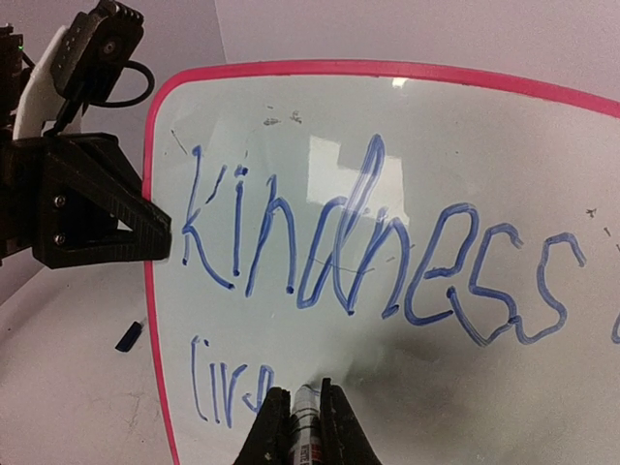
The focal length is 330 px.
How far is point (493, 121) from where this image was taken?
96 millimetres

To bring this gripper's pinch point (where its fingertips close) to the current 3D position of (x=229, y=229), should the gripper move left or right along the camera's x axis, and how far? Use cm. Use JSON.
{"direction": "left", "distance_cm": 3.4}

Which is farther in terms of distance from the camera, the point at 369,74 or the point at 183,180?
the point at 183,180

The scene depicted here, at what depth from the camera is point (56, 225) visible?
142mm

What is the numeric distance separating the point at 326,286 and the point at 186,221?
0.233 feet

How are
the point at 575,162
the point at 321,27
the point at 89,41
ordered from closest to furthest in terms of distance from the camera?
the point at 575,162, the point at 89,41, the point at 321,27

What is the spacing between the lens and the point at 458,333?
0.113 meters

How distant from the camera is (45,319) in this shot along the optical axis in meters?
0.388

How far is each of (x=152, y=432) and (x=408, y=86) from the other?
0.353m

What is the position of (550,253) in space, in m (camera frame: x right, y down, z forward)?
(0.089, 0.007, 0.096)

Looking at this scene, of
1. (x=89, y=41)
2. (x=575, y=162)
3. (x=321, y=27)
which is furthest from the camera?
(x=321, y=27)

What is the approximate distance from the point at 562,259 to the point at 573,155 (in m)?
0.037

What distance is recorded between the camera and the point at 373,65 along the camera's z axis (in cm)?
10.7

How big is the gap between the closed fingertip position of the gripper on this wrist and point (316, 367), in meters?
0.044

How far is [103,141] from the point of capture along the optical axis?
0.544 ft

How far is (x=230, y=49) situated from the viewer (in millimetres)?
659

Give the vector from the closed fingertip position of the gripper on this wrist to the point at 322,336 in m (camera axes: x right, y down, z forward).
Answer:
(0.006, -0.009, 0.040)

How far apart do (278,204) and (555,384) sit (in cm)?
14.0

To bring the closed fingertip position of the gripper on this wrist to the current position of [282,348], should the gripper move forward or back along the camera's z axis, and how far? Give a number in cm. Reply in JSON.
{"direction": "forward", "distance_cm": 4.8}

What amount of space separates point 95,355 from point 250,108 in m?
0.377

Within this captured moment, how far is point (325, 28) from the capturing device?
1.630 feet

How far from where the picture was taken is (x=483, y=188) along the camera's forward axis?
0.334 feet

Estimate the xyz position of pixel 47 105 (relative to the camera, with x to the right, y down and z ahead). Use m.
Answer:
(-0.142, -0.072, 0.139)

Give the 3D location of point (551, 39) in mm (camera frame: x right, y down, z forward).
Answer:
(320, -250, 294)

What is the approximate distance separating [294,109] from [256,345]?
103mm

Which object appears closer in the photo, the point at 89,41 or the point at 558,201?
the point at 558,201

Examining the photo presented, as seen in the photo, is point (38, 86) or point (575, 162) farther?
point (38, 86)
